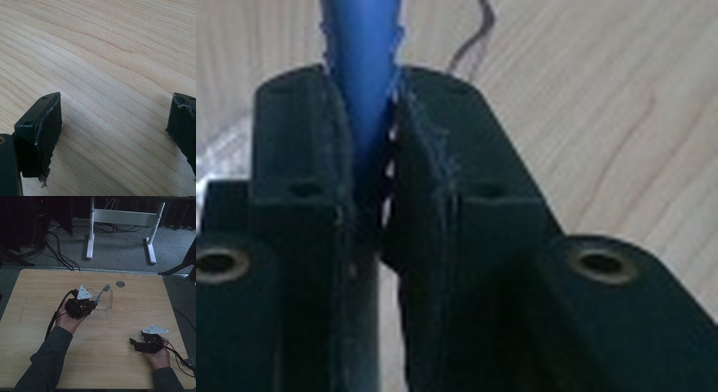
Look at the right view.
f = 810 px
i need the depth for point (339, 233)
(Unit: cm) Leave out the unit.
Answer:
7.8
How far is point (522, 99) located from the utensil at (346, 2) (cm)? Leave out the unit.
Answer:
22.0
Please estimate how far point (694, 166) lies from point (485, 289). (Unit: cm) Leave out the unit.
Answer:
23.2
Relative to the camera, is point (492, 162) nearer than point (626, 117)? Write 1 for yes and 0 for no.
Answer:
1
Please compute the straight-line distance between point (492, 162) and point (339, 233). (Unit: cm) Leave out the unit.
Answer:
1.8
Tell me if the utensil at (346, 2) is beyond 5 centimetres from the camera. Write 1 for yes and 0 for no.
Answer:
1
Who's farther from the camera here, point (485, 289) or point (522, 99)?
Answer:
point (522, 99)
